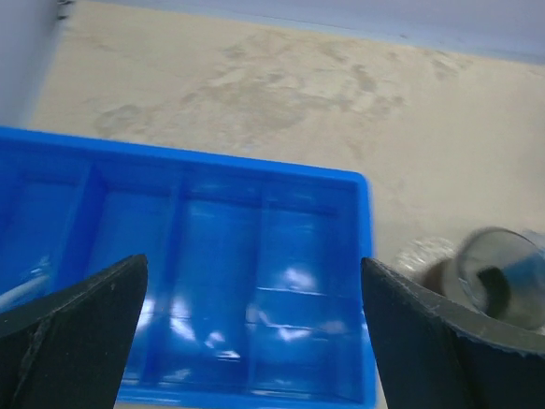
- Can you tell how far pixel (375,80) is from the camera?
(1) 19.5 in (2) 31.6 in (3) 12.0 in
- (1) 19.5 in
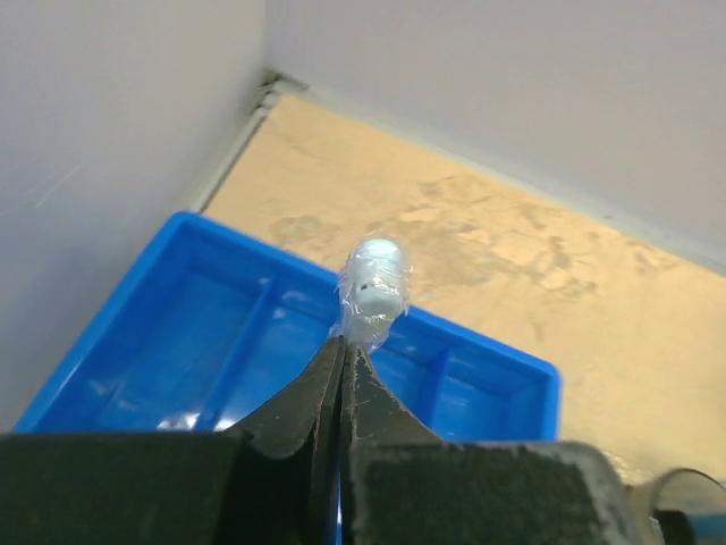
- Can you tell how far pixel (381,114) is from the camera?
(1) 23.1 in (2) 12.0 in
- (1) 23.1 in
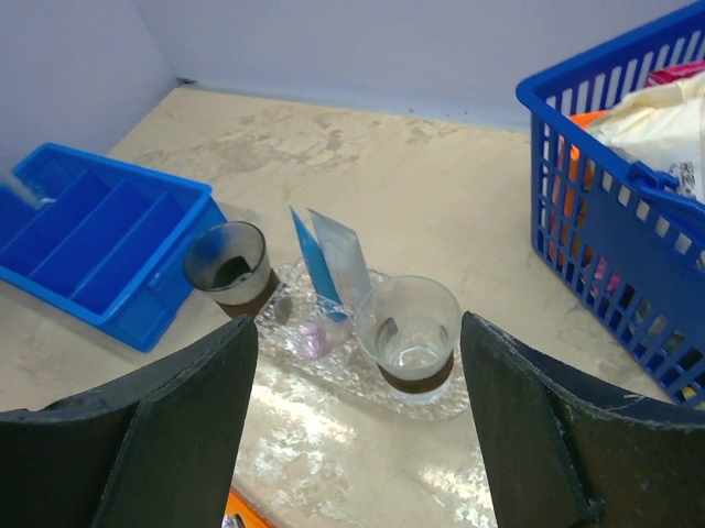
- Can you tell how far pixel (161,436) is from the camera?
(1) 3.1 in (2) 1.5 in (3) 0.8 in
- (1) 3.1 in
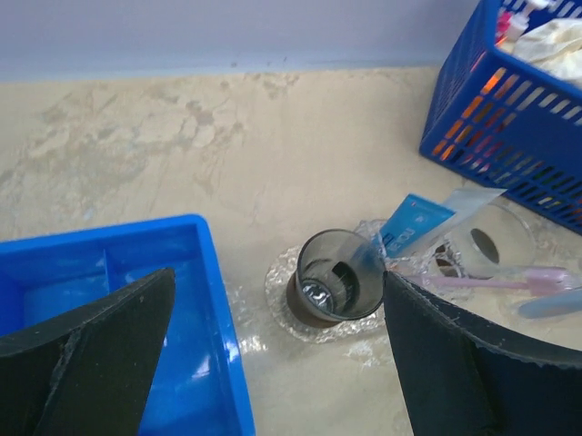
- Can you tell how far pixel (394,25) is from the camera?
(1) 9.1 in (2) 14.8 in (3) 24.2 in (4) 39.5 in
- (3) 24.2 in
